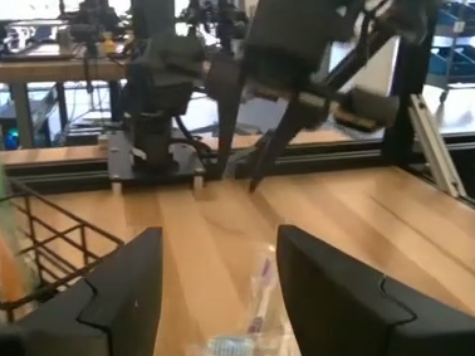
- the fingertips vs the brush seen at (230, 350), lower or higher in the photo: Higher
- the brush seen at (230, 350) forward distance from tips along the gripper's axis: 11 cm
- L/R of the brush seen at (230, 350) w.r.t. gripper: Right
